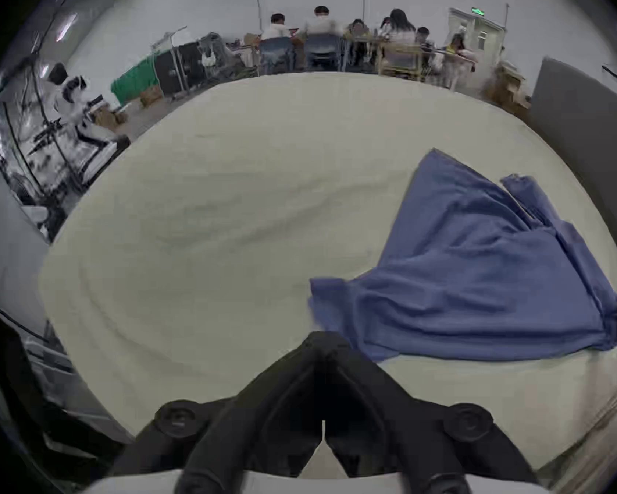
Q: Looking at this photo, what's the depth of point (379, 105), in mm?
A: About 455 millimetres from the camera.
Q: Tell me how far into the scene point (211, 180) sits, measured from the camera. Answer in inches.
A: It's roughly 13.0 inches from the lens.
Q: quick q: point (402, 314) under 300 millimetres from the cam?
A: yes
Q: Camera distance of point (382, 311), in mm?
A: 157 millimetres.
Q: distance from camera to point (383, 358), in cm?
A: I'd say 13.3 centimetres.
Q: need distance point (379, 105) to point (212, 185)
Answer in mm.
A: Around 463 millimetres.
